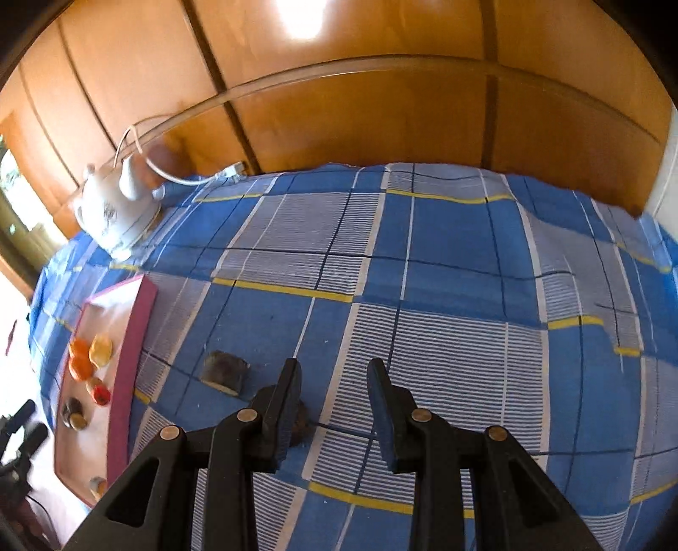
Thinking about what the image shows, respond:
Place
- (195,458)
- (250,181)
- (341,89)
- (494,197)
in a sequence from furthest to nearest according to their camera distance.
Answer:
(250,181), (341,89), (494,197), (195,458)

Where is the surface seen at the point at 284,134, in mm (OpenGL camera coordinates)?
(-78, 259, -354)

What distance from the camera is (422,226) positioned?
259 mm

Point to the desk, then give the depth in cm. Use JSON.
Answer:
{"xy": [445, 297], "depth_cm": 21.0}

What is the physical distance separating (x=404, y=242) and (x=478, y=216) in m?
0.10

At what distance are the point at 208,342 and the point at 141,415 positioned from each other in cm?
11.6

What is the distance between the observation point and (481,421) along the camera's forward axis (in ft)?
0.49

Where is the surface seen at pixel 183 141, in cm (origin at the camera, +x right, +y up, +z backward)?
(-29.4, 30.2, -38.1)

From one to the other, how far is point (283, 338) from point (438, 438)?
17.5cm

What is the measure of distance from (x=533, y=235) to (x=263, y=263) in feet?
0.96

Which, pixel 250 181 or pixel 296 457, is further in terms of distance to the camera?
pixel 250 181

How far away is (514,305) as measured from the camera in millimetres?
189

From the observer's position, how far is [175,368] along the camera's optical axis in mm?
225

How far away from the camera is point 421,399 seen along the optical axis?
0.17 m

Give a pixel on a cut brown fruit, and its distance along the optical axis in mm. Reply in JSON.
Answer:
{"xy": [225, 371], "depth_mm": 183}

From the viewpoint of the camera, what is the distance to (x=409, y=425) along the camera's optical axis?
0.07m

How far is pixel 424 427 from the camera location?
71 mm

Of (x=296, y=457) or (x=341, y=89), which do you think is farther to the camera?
(x=341, y=89)

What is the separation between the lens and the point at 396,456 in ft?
0.21
